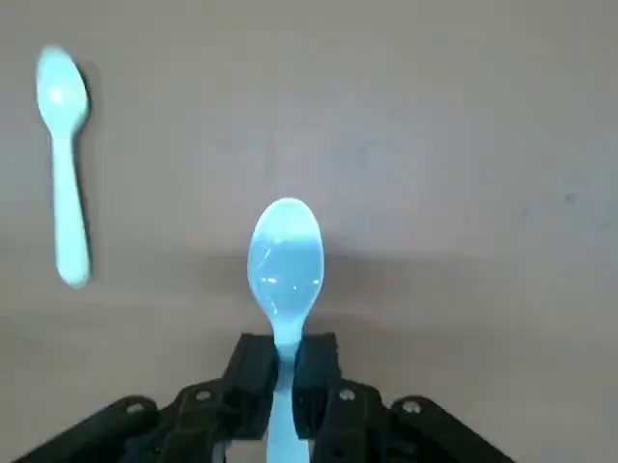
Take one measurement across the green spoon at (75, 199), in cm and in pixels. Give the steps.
Physical size ≈ 16.6 cm
Edge pixels: (57, 46), (85, 284)
Size in the image = sqrt((85 - 57)^2 + (284 - 46)^2) = 240 px
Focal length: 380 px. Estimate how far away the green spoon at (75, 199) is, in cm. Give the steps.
Depth = focal length * physical size / size in the image = 380 * 16.6 / 240 = 26.3 cm
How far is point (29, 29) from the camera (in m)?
0.255
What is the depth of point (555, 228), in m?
0.258
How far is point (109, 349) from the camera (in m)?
0.266
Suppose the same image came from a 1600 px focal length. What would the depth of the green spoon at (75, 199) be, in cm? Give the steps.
Depth = focal length * physical size / size in the image = 1600 * 16.6 / 240 = 110.7 cm
